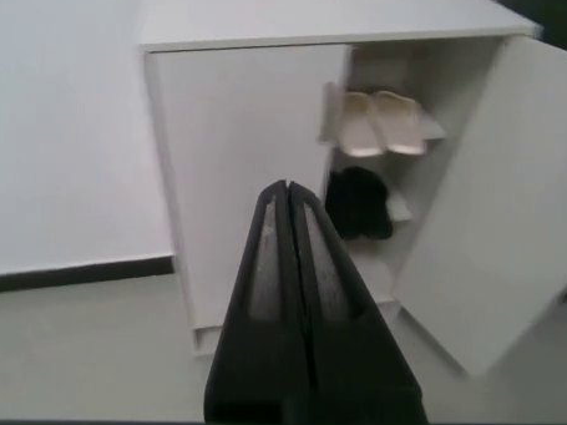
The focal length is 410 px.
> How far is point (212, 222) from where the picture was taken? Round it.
62 cm.
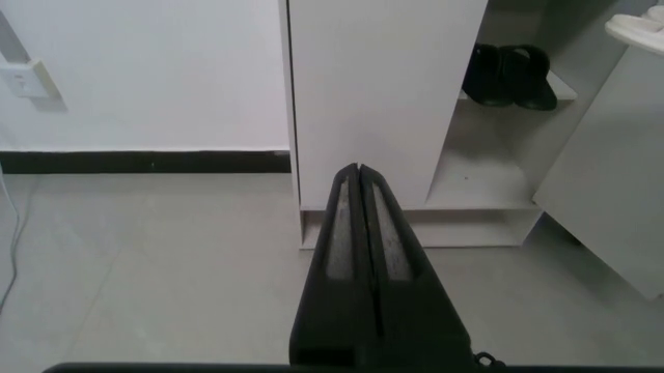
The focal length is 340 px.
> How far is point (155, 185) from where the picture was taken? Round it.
85 cm.
